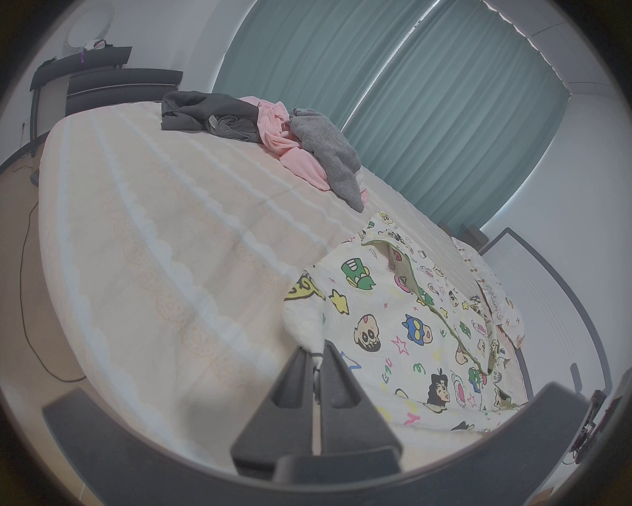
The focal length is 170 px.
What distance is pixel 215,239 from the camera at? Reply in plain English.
Looks like 14.2 centimeters.

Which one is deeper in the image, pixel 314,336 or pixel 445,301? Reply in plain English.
It would be pixel 445,301.

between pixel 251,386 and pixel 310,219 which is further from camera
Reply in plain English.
Pixel 310,219 is the farther one.

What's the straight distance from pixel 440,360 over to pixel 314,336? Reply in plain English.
~21.2 centimeters

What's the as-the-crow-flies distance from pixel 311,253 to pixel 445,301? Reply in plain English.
Somewhere around 32.1 centimeters.

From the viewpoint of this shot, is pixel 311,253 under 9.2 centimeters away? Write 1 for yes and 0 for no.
0

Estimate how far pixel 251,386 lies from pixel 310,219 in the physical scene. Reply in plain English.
About 21.4 centimeters, straight-line.

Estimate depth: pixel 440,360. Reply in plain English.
The camera is 16.9 centimeters from pixel 440,360.

